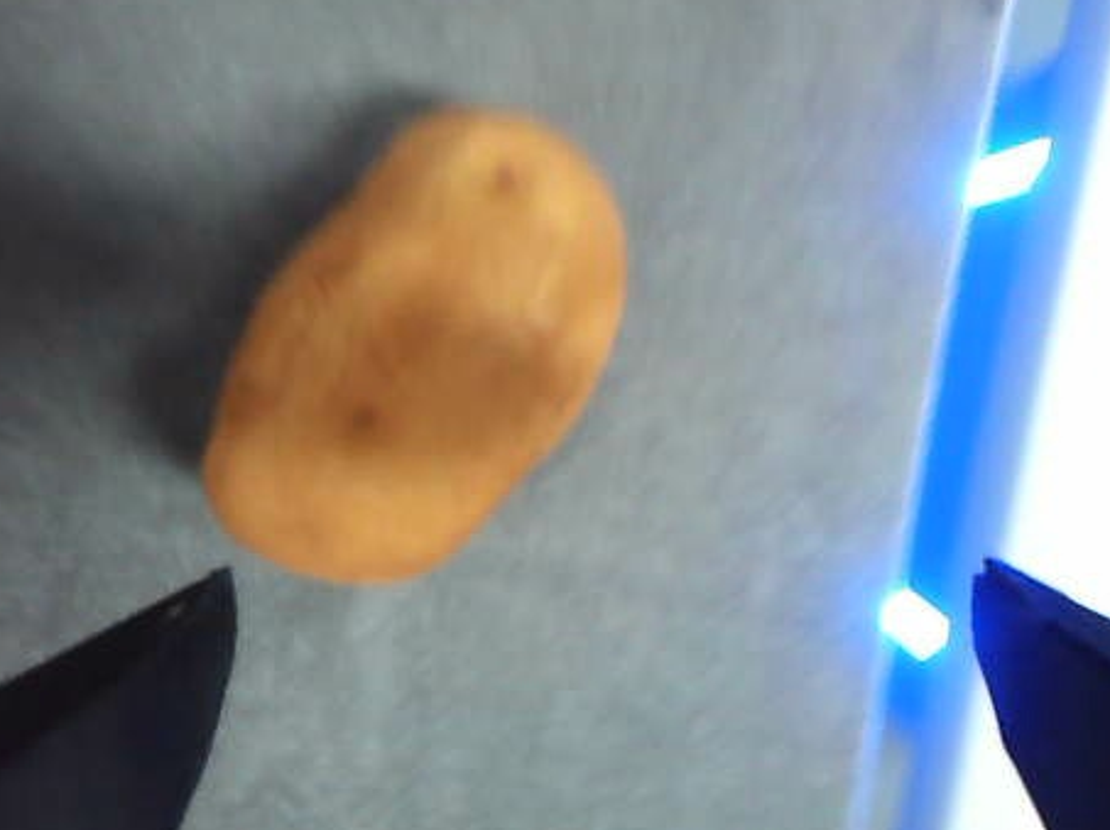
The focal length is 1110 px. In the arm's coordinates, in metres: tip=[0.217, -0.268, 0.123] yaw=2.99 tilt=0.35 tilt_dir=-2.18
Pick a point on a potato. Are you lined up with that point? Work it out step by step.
Potato: pixel (422, 353)
Where the gripper would land: (526, 480)
Error right in the image ≈ -0.022 m
Error up in the image ≈ 0.029 m
Image right, in the arm's axes = (cos(yaw), sin(yaw)) = (cos(2.99), sin(2.99)) = (-0.989, 0.151)
Image up, in the arm's axes = (-sin(yaw), cos(yaw)) = (-0.151, -0.989)
Move = error right * image right + error up * image up = -0.022 * (-0.989, 0.151) + 0.029 * (-0.151, -0.989) = (0.017, -0.032) m
Target = tip + move = (0.217, -0.268) + (0.017, -0.032) = (0.234, -0.300) m
Length of the move = sqrt(0.017^2 + (-0.032)^2) = 0.036 m
Lined up (within 0.02 m)? 0.036 >= 0.02, so no
